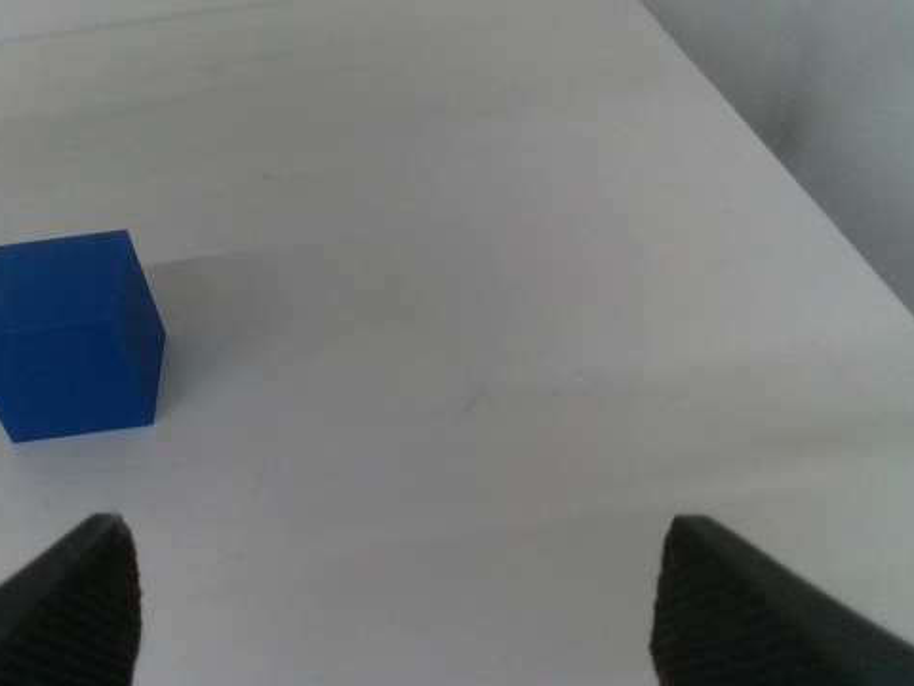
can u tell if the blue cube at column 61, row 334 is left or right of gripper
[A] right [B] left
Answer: B
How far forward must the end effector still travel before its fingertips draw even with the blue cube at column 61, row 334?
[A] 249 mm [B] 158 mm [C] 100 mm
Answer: B
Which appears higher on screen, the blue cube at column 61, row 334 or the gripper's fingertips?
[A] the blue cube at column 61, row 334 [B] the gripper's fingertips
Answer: A
